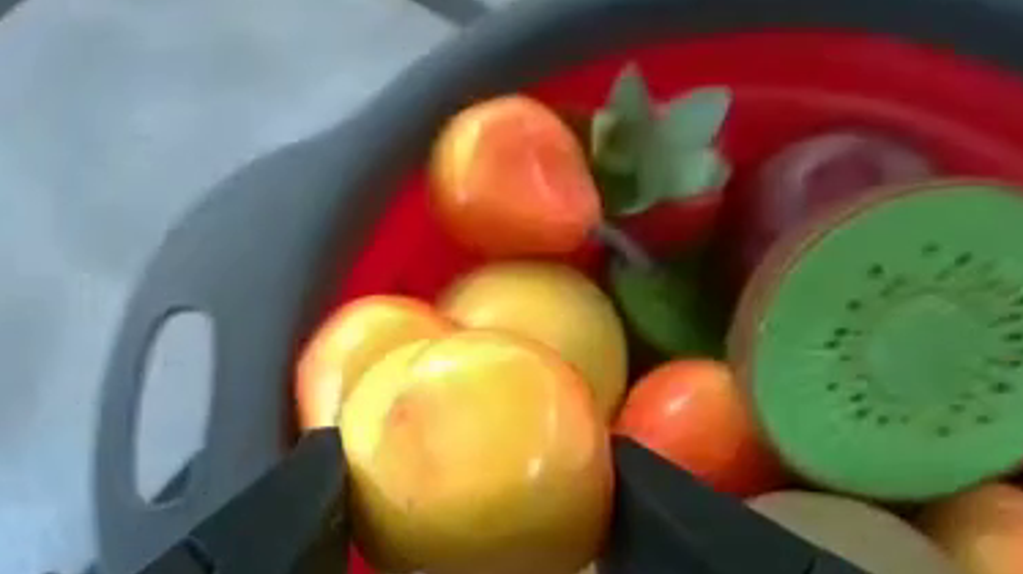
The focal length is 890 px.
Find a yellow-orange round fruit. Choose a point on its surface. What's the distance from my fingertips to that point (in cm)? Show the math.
Where the fingertips would meet: at (473, 490), depth ~ 11.0 cm
Yellow-orange round fruit: at (474, 463), depth ~ 9.0 cm
Ahead = object depth - fingertip depth = 9.0 - 11.0 = -2.0 cm
Right of the fingertips ~ -0.2 cm
Down from the fingertips ~ -0.6 cm
Straight-line distance = sqrt(ahead**2 + right**2 + down**2) = sqrt((-2.0)**2 + (-0.2)**2 + (-0.6)**2) = 2.1 cm
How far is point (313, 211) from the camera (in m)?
0.158
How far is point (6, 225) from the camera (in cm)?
141.5
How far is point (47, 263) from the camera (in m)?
1.381
